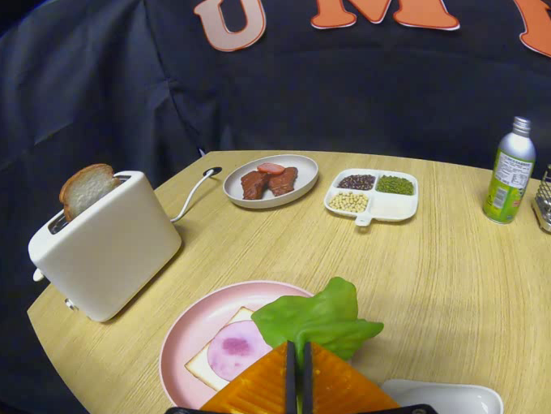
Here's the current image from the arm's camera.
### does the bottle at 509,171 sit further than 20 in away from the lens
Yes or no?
no

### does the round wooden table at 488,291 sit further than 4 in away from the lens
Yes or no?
yes

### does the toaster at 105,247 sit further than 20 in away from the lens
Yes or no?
no

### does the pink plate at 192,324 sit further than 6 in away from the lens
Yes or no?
yes

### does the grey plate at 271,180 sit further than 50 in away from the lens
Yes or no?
no

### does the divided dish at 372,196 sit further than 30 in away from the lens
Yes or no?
no

